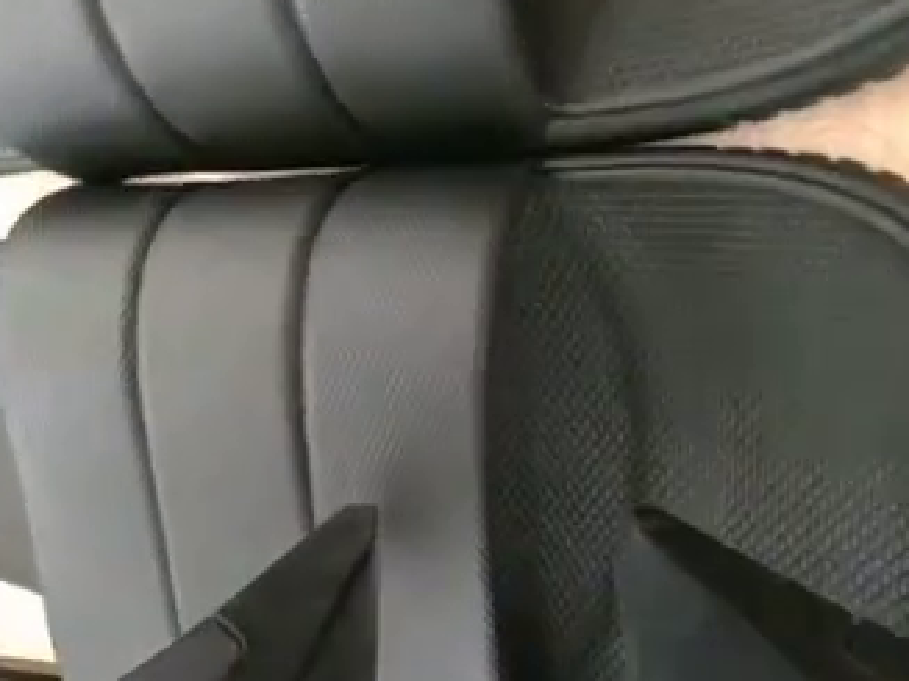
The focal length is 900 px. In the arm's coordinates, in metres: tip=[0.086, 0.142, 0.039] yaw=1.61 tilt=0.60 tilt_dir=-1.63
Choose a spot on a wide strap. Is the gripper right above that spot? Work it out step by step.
Wide strap: at (237, 298)
Going straight down, the gripper lands at: (577, 473)
Gap right in the picture ≈ -0.042 m
Gap up in the picture ≈ 0.024 m
Picture right, in the arm's axes = (cos(yaw), sin(yaw)) = (cos(1.61), sin(1.61)) = (-0.039, 0.999)
Picture up, in the arm's axes = (-sin(yaw), cos(yaw)) = (-0.999, -0.039)
Move = gap right × picture right + gap up × picture up = -0.042 × (-0.039, 0.999) + 0.024 × (-0.999, -0.039) = (-0.022, -0.043) m
New position = tip + move = (0.086, 0.142) + (-0.022, -0.043) = (0.064, 0.099) m
Length of the move = √((-0.022)² + (-0.043)²) = 0.048 m
Lined up (within 0.02 m)? 0.048 ≥ 0.02, so no
